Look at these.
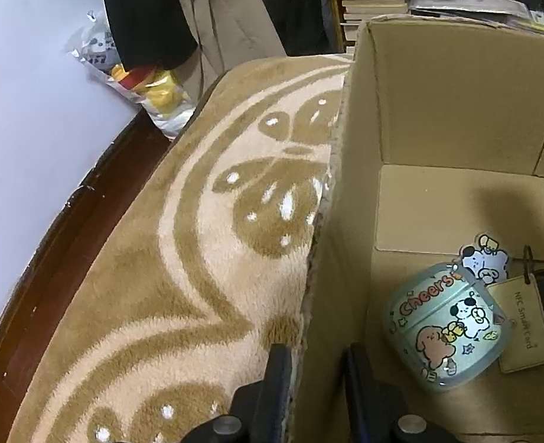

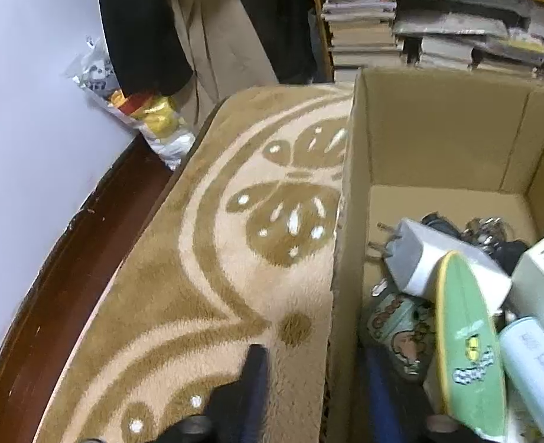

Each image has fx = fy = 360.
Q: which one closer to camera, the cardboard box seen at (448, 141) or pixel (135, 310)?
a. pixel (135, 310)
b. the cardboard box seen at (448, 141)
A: b.
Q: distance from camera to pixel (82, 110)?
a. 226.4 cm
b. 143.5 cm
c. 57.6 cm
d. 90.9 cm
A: d.
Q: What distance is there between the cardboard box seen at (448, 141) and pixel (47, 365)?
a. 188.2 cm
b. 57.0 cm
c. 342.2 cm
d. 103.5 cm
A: d.
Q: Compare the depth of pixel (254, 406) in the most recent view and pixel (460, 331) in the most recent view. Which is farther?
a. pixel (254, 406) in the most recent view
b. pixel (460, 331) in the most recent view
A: b.
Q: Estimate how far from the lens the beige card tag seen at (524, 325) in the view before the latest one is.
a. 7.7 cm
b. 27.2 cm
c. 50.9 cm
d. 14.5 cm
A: d.
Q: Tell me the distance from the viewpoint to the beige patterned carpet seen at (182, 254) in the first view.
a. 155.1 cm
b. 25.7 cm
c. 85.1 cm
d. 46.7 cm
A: b.
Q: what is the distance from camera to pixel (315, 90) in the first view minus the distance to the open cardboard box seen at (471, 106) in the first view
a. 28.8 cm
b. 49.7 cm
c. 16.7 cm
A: c.
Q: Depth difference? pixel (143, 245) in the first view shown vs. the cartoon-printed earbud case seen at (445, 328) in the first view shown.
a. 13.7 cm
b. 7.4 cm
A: a.
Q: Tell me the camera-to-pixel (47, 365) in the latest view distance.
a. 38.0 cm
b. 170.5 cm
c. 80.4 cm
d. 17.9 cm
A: c.
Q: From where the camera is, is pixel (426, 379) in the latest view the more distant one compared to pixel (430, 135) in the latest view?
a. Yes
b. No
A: b.
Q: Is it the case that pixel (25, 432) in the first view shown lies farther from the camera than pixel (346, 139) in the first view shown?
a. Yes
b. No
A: a.
